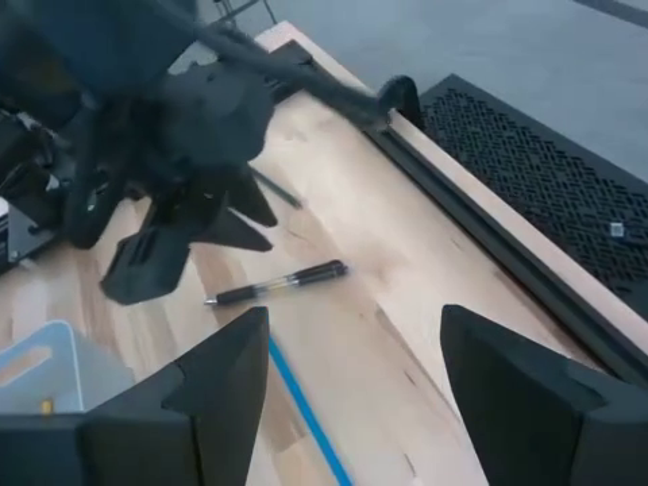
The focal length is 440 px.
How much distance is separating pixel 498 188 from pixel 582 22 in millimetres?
1480

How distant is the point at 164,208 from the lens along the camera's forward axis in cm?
24.7

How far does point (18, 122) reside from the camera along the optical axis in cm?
44.8

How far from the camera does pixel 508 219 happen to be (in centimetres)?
36.0

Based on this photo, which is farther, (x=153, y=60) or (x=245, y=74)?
(x=245, y=74)

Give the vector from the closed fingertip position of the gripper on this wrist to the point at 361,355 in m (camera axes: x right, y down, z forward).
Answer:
(0.021, 0.069, 0.233)

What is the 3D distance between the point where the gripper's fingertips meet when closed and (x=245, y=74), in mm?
170

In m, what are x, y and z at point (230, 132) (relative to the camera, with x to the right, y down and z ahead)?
(-0.051, -0.059, 0.234)

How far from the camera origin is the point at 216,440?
66 mm

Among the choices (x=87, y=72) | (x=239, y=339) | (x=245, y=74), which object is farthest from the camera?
(x=245, y=74)

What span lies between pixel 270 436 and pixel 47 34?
0.944 ft

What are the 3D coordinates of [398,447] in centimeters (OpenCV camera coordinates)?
(5.1, 14.0, 29.9)

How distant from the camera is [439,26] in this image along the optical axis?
6.549 feet

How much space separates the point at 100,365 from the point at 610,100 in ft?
5.636

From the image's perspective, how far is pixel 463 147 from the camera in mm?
792

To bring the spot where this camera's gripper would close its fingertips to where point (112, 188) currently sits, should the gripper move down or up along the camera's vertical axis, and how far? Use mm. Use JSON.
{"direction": "up", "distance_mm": 50}

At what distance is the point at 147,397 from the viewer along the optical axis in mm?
61

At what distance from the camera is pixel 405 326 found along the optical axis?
1.134ft

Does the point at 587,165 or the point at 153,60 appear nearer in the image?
the point at 153,60

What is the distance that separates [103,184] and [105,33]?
10.4cm

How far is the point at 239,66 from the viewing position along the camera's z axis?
9.10 inches

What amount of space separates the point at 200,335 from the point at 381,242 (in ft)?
0.607

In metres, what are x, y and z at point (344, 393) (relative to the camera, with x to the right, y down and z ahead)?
(0.016, 0.114, 0.329)

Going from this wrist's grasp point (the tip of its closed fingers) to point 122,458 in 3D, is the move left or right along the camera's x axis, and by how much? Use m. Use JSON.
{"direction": "left", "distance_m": 0.027}

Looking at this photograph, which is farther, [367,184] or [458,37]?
[458,37]

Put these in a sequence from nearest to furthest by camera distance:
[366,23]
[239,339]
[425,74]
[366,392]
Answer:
1. [239,339]
2. [366,392]
3. [425,74]
4. [366,23]

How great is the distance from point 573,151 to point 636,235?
0.592 ft
